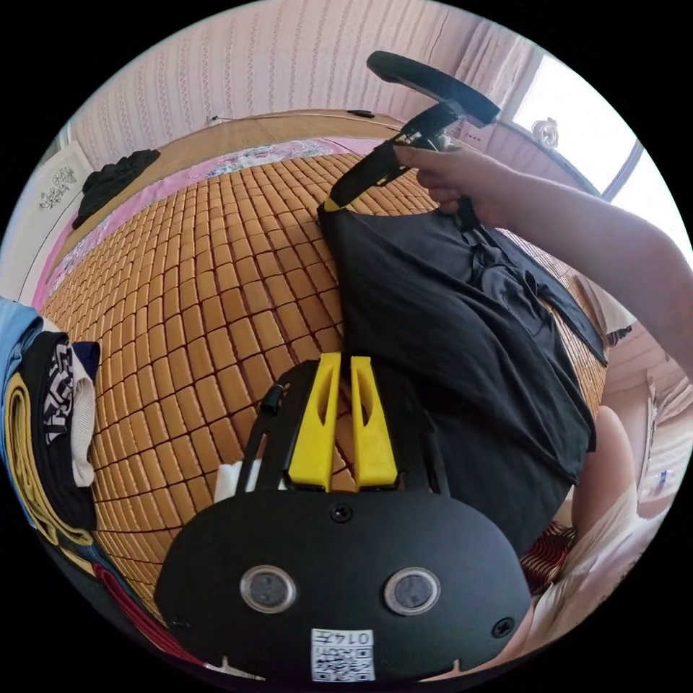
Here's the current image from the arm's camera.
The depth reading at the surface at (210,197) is 28 centimeters.
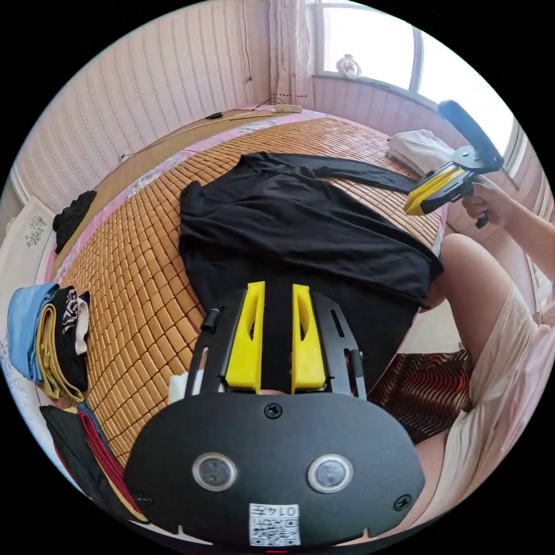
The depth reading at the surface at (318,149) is 51 centimeters.
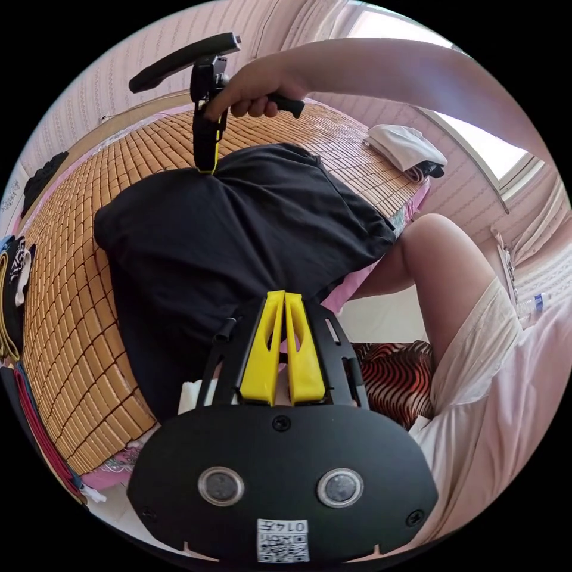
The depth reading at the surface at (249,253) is 21 centimeters.
